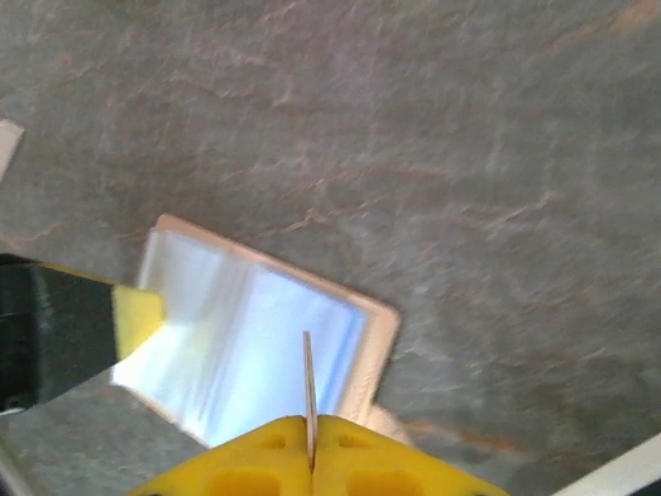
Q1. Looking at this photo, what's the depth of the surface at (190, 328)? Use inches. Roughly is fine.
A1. About 11 in.

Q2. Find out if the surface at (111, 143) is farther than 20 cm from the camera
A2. Yes.

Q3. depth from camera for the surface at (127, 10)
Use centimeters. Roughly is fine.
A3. About 34 cm.

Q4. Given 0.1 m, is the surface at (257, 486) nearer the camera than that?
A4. Yes.

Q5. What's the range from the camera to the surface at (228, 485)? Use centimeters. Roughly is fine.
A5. About 7 cm.

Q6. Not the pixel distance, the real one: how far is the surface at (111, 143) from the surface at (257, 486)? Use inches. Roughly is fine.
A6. About 12 in.

